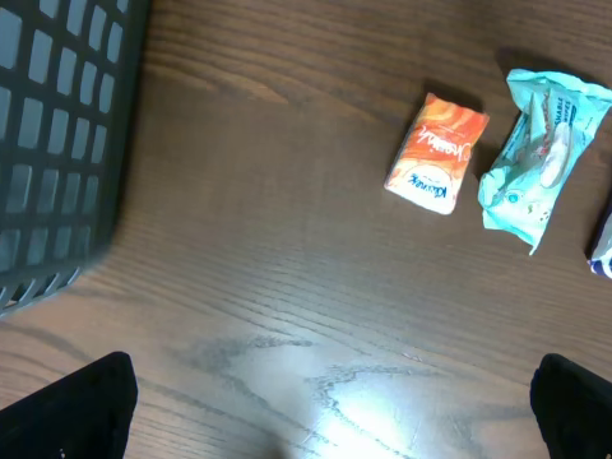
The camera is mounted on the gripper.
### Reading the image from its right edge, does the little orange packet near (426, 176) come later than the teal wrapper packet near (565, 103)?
Yes

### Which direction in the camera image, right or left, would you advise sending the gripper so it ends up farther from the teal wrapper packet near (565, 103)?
Left

